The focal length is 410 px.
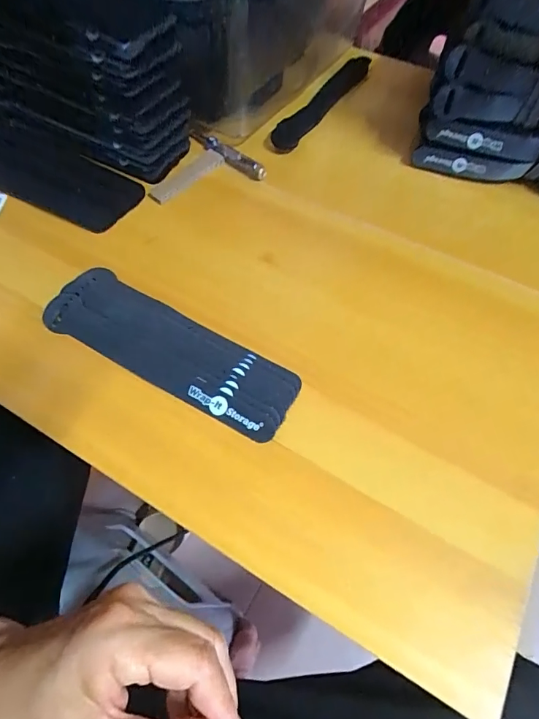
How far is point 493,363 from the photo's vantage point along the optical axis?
0.36 metres

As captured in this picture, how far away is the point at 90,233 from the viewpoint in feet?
1.22

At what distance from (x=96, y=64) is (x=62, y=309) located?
218mm

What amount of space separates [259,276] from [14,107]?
0.32m

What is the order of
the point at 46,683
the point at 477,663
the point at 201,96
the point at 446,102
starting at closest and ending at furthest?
the point at 46,683, the point at 477,663, the point at 446,102, the point at 201,96

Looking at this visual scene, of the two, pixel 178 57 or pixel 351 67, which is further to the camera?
pixel 351 67

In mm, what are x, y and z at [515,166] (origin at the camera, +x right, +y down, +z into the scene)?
(238, -186, 398)

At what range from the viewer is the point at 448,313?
0.35m

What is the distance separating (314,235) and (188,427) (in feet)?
0.66

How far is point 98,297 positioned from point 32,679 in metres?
0.24

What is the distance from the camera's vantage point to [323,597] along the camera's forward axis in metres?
0.24

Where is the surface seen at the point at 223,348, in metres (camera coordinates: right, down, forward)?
(-0.035, -0.008, 0.307)

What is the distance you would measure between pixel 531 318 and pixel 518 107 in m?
0.18

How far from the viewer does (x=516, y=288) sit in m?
0.34

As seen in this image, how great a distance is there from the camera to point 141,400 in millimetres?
291

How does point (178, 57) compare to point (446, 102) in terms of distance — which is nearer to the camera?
point (178, 57)

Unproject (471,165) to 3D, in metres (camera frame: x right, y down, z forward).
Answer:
(0.199, -0.191, 0.407)

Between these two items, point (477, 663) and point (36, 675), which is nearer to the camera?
point (36, 675)

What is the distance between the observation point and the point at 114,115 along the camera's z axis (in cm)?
37.6

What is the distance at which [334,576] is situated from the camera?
0.796 feet

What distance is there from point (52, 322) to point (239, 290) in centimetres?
15.0

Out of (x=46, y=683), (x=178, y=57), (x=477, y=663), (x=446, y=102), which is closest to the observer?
(x=46, y=683)

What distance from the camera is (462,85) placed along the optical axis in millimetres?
361
